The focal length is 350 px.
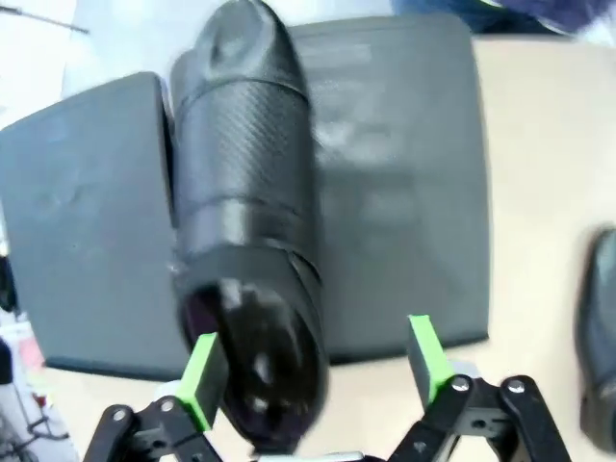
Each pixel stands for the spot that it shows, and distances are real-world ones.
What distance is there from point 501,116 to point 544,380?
11.10 inches

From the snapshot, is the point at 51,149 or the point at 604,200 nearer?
the point at 51,149

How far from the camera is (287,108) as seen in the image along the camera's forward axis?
0.564ft

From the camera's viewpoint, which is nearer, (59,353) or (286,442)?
(286,442)

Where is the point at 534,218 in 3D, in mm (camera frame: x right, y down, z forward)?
(222, -19, 296)

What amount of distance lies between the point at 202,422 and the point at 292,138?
0.13 meters

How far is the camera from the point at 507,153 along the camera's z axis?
0.979 feet

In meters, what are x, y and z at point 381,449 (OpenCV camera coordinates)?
(0.074, 0.221, 0.312)

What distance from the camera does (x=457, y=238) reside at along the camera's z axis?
0.744 feet

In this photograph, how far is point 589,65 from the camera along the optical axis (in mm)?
283

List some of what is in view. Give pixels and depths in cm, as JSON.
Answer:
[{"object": "stand", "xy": [404, 183], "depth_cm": 22.0}, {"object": "shoe", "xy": [245, 173], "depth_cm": 15.5}]

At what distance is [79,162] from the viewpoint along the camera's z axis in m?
0.23

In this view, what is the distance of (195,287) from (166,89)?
15.6cm

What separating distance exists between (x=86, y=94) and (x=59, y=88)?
5.410ft

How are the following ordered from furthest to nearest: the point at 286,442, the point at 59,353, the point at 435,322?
the point at 59,353
the point at 435,322
the point at 286,442

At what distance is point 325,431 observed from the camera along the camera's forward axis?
12.50 inches

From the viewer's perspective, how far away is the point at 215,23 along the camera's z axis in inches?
6.89

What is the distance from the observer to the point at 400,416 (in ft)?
1.02
